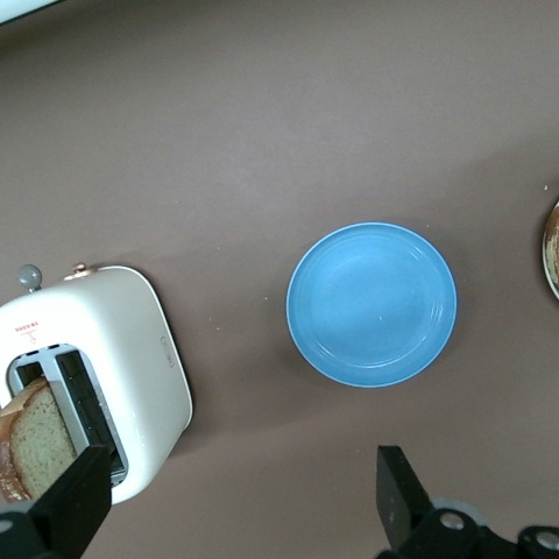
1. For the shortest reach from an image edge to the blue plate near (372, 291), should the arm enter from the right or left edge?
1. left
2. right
2
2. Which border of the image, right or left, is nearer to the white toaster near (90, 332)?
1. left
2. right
1
